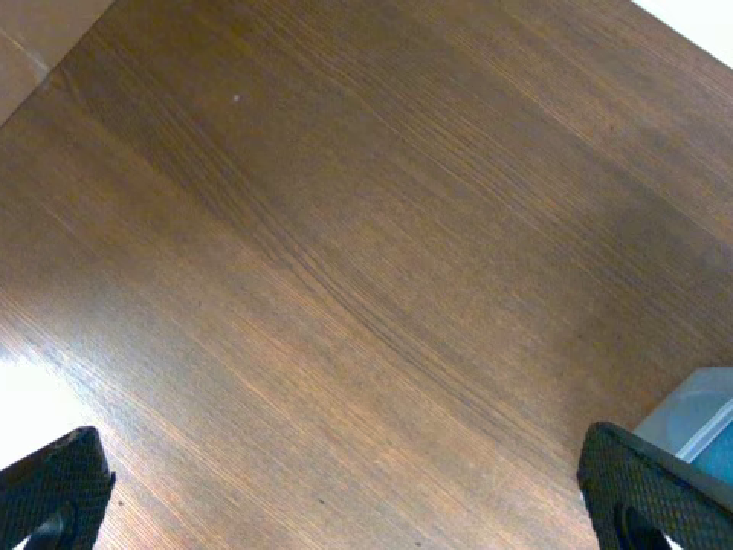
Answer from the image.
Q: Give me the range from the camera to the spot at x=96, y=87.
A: around 48.4 cm
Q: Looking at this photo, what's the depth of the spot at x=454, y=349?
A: around 45.1 cm
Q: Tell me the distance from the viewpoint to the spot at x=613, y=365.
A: around 45.0 cm
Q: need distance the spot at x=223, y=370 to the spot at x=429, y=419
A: around 19.1 cm
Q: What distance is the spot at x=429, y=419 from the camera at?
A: around 44.3 cm
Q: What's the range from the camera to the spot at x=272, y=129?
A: around 47.9 cm
